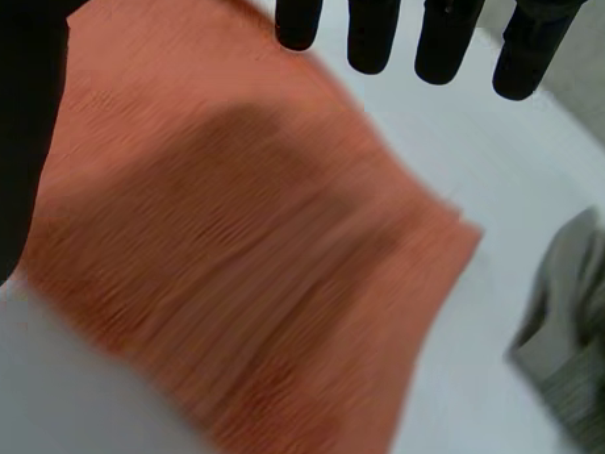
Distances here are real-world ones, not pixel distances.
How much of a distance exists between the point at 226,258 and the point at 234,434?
6.4 cm

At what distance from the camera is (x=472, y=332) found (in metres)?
0.249

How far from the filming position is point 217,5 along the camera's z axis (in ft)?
0.927

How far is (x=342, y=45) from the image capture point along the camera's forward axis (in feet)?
1.168

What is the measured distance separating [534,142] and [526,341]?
25.2 centimetres

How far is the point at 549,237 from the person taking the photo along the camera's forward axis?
1.181ft

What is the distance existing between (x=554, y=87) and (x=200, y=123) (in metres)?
0.502

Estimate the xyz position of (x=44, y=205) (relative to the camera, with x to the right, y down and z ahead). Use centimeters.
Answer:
(-8.3, -0.7, 16.3)

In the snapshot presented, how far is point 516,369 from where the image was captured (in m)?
0.250

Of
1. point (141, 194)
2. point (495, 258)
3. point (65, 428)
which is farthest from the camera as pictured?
point (495, 258)

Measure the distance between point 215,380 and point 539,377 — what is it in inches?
6.27

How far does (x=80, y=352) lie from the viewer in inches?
5.59

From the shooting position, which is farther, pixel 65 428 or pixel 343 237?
pixel 343 237

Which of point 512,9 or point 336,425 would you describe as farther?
point 512,9

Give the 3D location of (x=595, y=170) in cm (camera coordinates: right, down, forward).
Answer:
(28.5, -5.5, 52.1)

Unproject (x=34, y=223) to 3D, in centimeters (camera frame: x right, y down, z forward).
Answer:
(-8.4, -0.1, 15.8)

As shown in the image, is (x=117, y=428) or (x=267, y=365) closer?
(x=117, y=428)

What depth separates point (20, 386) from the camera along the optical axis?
12.8 centimetres

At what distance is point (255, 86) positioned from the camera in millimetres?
260

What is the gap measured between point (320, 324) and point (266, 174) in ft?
0.236

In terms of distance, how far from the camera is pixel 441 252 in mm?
268

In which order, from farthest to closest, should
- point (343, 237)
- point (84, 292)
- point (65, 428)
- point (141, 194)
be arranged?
point (343, 237)
point (141, 194)
point (84, 292)
point (65, 428)

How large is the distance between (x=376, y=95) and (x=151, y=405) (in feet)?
0.847
